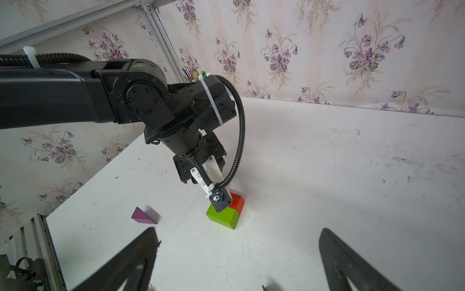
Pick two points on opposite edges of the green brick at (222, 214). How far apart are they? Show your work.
True span: about 6.6 cm
Edge pixels: (208, 209), (237, 220)
Apparent span = sqrt((237 - 208)^2 + (220 - 209)^2) = 31 px
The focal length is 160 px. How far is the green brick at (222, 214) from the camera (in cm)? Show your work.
Distance = focal length * true span / apparent span = 160 * 6.6 / 31 = 34.1 cm
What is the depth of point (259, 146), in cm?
47.2
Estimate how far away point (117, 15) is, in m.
0.61
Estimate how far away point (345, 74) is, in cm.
47.3
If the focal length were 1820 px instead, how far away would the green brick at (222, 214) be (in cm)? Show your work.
Distance = focal length * true span / apparent span = 1820 * 6.6 / 31 = 387.5 cm
